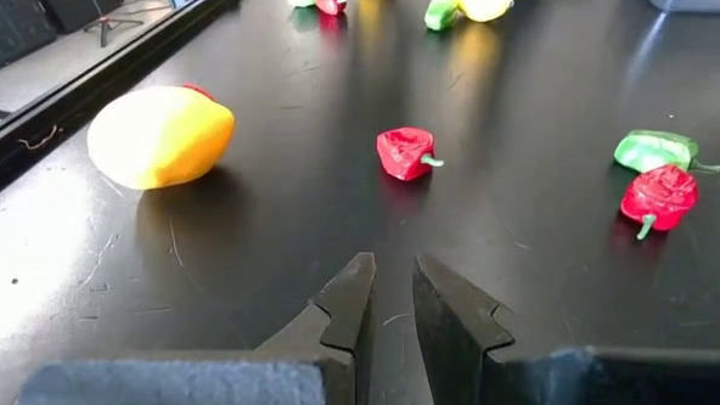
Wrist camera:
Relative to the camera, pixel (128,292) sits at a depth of 7.6 inches.
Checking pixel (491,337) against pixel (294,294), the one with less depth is pixel (491,337).
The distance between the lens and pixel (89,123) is 12.2 inches.
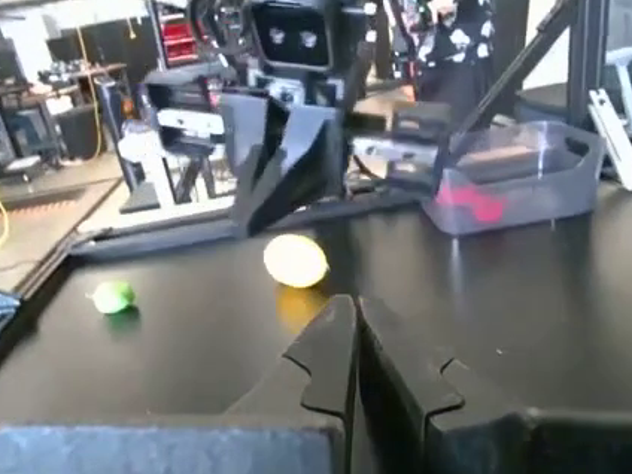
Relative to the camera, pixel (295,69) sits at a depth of 10.9 inches.
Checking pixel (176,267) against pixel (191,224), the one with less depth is pixel (176,267).
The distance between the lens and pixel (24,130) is 178.6 inches.
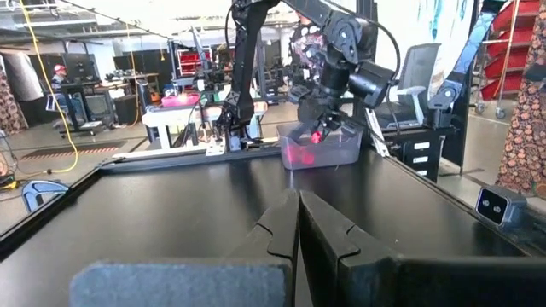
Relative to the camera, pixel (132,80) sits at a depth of 170.7 inches.
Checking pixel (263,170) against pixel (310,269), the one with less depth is pixel (310,269).
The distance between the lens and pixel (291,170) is 25.2 inches.
